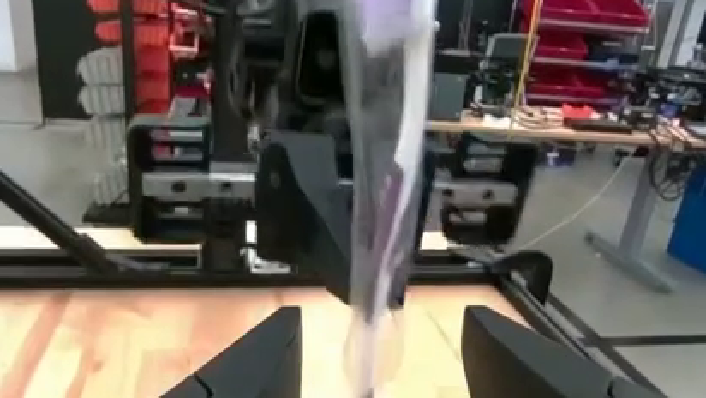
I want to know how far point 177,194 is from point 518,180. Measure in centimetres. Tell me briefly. Straight line: 15.8 centimetres.
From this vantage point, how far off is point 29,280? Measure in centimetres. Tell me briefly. Approximately 61.5 centimetres.
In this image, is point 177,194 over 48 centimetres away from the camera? No
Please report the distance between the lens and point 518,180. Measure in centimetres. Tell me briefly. Roughly 26.7 centimetres from the viewpoint.
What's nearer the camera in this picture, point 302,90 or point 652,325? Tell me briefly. Point 302,90, I think.
